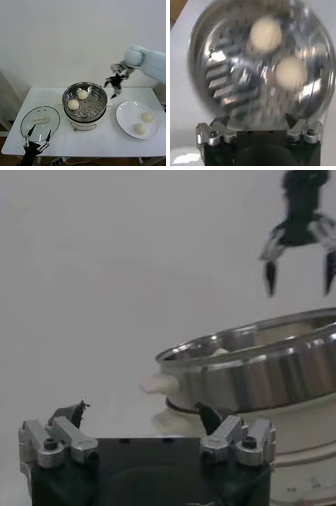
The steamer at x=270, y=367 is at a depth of 0.33 m.
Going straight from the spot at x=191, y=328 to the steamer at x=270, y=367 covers 0.47 m.
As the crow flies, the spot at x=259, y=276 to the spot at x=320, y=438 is 0.61 m.
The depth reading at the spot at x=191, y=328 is 0.80 m.
